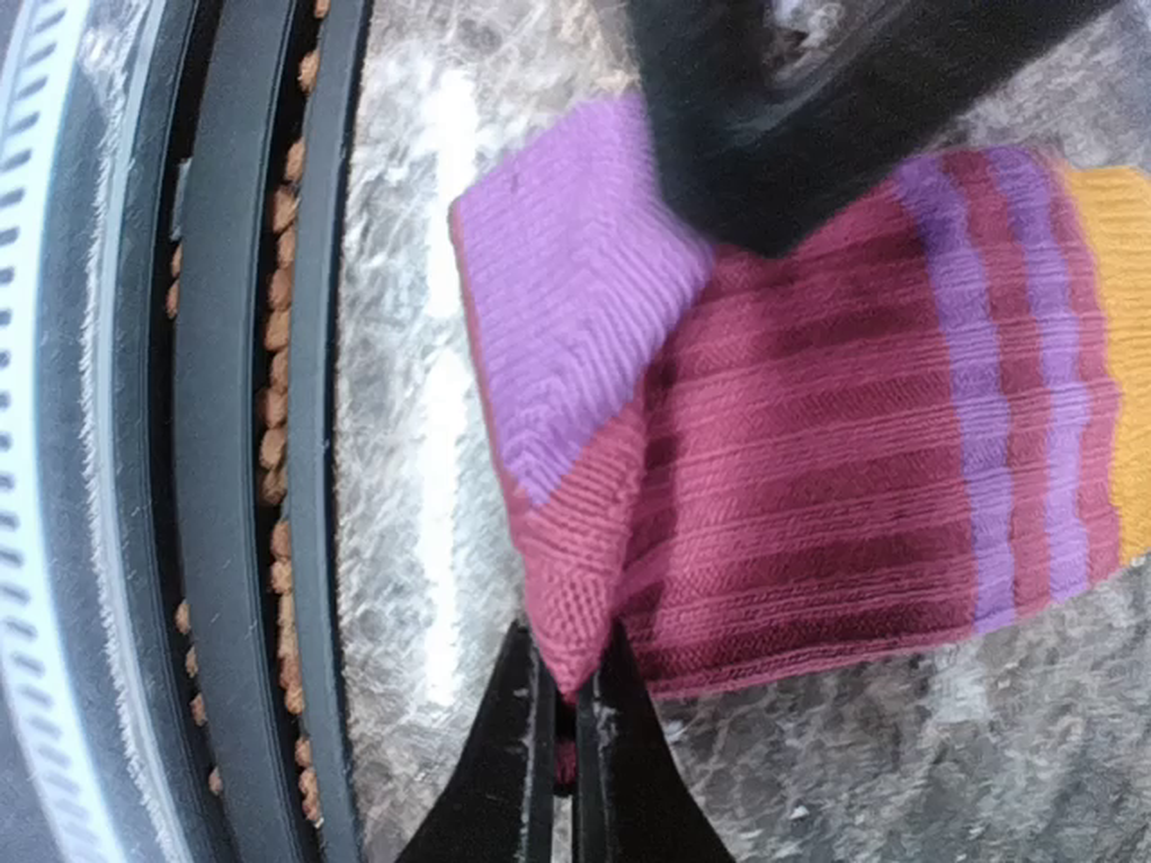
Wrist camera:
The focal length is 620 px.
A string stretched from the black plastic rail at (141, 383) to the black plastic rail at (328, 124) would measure 0.069 m.
